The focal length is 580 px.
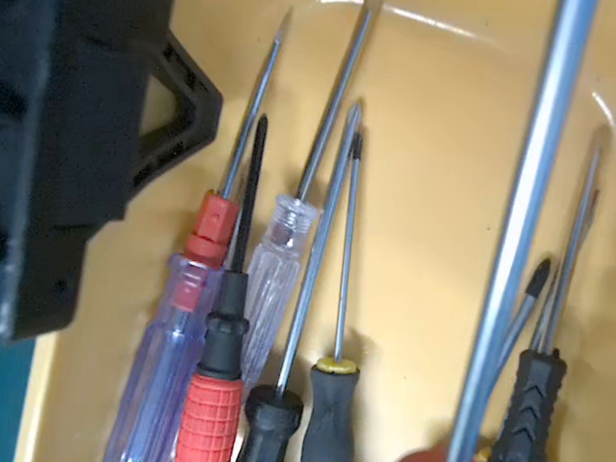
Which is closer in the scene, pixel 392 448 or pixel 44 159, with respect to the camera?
pixel 44 159

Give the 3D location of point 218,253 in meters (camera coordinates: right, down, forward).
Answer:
(-0.029, 0.008, 0.203)

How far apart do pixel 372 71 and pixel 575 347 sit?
111mm

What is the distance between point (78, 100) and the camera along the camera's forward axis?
0.317 feet

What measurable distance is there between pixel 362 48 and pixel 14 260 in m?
0.142

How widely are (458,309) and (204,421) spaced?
9.5 centimetres

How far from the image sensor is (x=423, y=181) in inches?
8.07

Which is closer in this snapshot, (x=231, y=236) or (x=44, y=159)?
(x=44, y=159)

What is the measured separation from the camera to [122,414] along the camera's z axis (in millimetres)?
199

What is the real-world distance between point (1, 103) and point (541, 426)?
165 millimetres

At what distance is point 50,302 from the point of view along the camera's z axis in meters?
0.102

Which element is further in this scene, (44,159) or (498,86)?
(498,86)

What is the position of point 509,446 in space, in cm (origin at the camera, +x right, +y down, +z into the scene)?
(6.6, 6.5, 17.7)

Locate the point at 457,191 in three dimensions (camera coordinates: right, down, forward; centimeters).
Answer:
(5.3, -1.2, 20.2)

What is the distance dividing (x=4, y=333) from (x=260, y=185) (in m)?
0.126

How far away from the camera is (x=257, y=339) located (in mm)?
204

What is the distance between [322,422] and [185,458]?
47mm

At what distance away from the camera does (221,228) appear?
0.667 ft

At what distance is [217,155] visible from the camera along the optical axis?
0.212 meters

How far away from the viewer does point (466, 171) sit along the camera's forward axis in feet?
0.658

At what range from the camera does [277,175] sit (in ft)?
0.702
